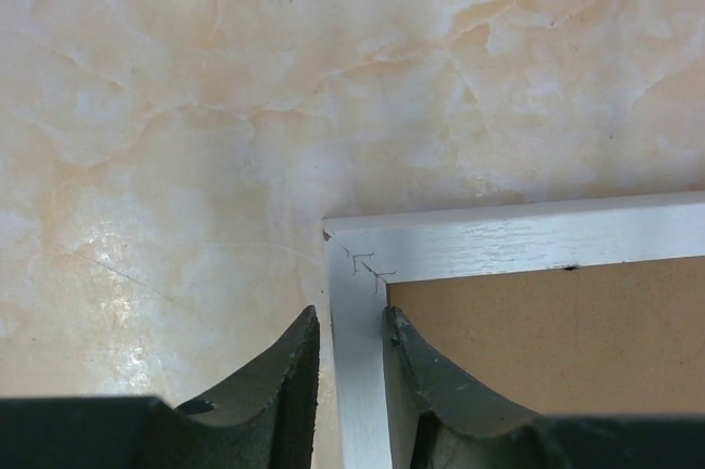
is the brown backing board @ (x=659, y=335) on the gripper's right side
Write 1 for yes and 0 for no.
1
